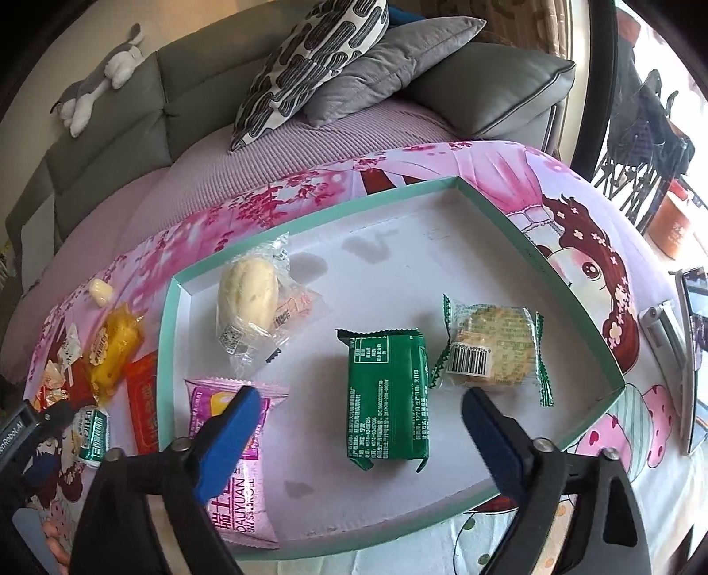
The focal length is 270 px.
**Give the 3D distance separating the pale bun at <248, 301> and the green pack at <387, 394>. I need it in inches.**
Straight line: 3.8 inches.

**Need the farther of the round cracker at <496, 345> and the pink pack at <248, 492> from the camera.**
The round cracker, by depth.

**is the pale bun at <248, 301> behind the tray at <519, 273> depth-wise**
no

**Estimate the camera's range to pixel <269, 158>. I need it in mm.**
Maybe 374 millimeters.

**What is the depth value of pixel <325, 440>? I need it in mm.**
Depth: 150 millimeters.

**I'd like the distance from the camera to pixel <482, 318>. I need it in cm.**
15.2 centimeters.

